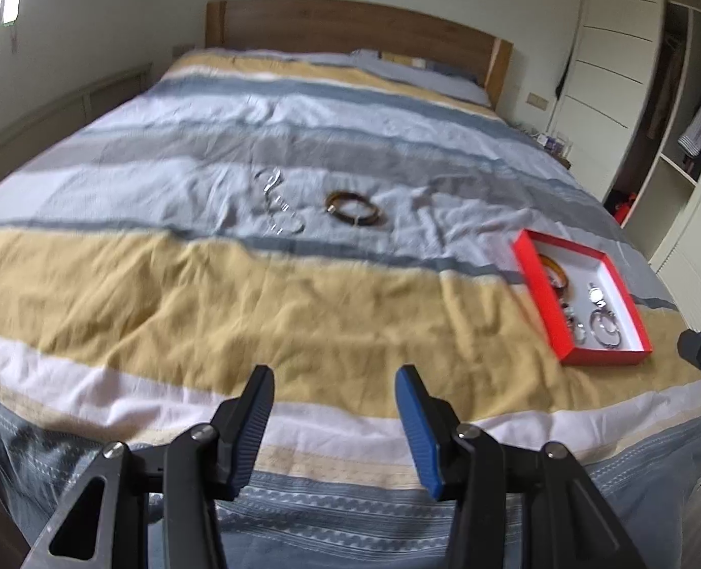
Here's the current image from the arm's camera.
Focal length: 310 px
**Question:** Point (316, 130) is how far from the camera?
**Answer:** The camera is separated from point (316, 130) by 63.2 centimeters.

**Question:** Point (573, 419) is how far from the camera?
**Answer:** The camera is separated from point (573, 419) by 23.3 centimeters.

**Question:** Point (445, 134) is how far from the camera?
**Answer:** The camera is separated from point (445, 134) by 78.8 centimeters.

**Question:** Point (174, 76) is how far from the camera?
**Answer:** The camera is separated from point (174, 76) by 102.3 centimeters.

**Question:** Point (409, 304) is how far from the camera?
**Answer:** The camera is separated from point (409, 304) by 31.5 centimeters.

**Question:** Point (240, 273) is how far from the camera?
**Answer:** The camera is separated from point (240, 273) by 29.5 centimeters.

